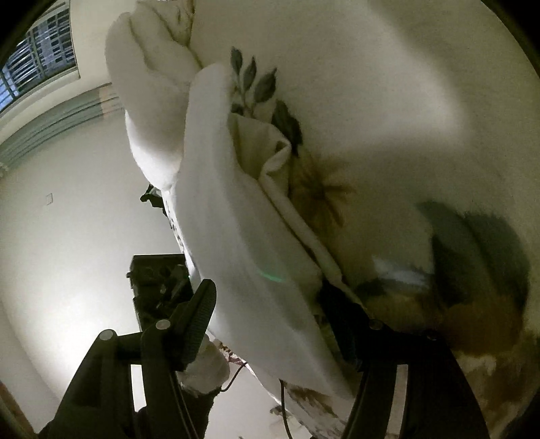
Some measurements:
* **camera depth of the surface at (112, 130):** 1.3 meters
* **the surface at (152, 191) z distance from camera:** 1.4 meters
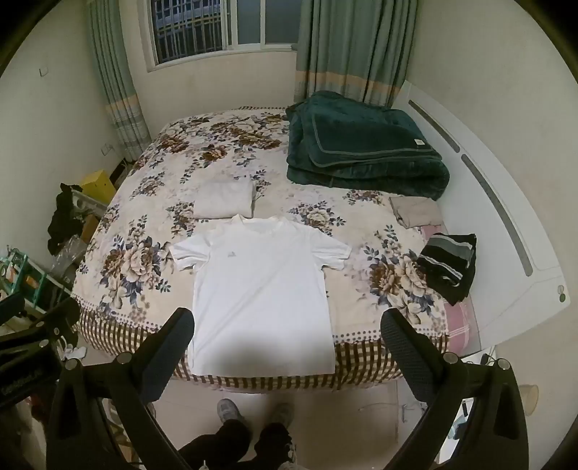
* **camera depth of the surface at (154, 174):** 1.0 meters
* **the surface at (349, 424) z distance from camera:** 0.8 meters
